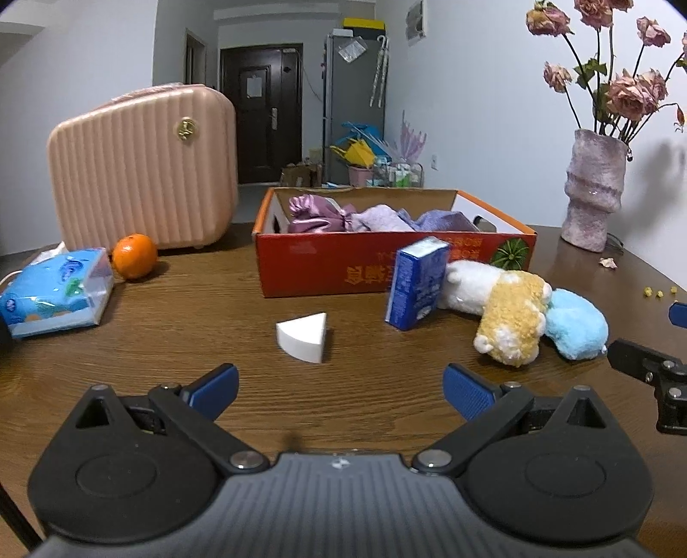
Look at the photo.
Prompt: Estimate depth: pixel <472, 455>. Use centimetres. Round it.
Response: ~6 centimeters.

Prompt: Say the depth of pixel <281, 260>. Use centimetres. Round it.
Response: ~31 centimeters.

Prompt: Which is farther away in this picture, pixel <395, 248> or pixel <472, 188>?
Response: Pixel <472, 188>.

